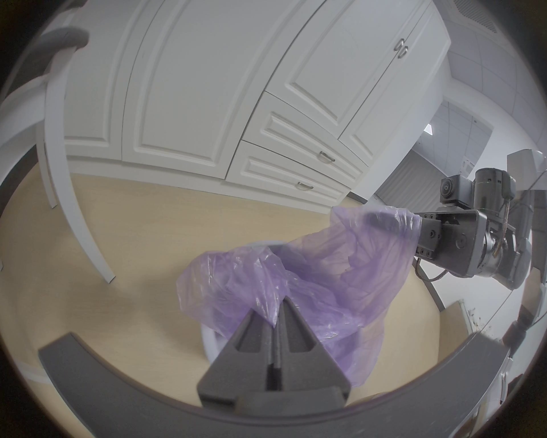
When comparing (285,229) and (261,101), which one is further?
(285,229)

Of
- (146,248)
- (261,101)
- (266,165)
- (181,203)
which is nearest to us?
(146,248)

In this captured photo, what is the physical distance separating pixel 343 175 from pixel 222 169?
65.3 centimetres

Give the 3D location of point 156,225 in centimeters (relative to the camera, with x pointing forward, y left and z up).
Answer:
(37.7, 35.7, -2.0)

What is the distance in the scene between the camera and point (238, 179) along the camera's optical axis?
598mm

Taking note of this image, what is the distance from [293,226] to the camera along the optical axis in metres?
0.742

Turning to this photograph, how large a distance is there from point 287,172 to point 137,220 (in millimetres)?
605

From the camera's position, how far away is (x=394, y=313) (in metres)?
0.621

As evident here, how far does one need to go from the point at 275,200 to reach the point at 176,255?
54.6 centimetres

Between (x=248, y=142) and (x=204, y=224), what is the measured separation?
33.0 centimetres

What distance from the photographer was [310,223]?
2.788 ft

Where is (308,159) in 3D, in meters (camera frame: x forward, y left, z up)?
(0.631, -0.157, 0.272)

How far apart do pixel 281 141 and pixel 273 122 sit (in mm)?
84

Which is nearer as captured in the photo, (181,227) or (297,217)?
(181,227)

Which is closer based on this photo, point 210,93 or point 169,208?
point 210,93

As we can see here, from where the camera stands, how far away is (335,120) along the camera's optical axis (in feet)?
1.718

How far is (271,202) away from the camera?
783 millimetres

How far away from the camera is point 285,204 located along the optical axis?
82.9 centimetres

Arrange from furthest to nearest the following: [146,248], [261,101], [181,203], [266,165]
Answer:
[266,165] → [181,203] → [261,101] → [146,248]

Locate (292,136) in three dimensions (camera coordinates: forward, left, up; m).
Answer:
(0.525, -0.073, 0.322)

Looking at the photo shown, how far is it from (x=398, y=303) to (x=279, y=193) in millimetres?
1059

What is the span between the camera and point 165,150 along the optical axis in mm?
404

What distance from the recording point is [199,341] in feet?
0.790
